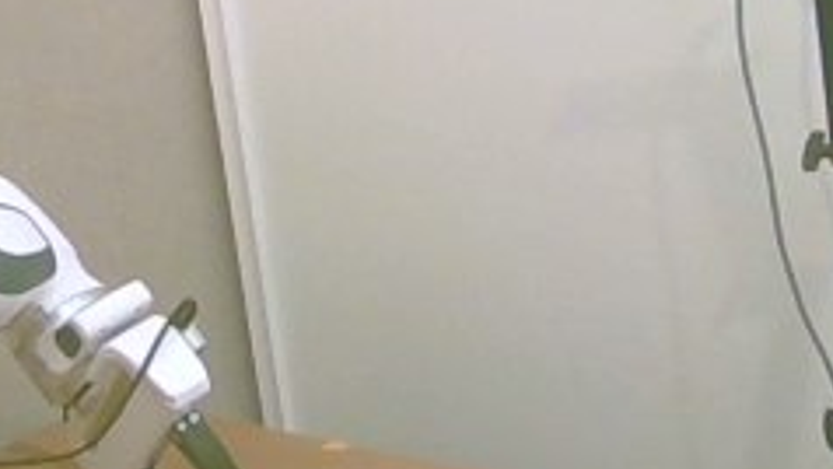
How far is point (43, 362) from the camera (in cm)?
102.1
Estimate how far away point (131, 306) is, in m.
0.991
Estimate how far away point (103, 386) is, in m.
1.023
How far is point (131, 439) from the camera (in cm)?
102.6
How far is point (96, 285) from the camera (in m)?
1.052
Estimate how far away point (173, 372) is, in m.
0.960
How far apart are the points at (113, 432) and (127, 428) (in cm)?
2.4
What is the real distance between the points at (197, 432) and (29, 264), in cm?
16.8
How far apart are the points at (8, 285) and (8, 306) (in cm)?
1.7
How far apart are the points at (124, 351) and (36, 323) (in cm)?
10.4
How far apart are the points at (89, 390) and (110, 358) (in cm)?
4.8
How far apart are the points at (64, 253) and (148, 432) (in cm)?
15.4
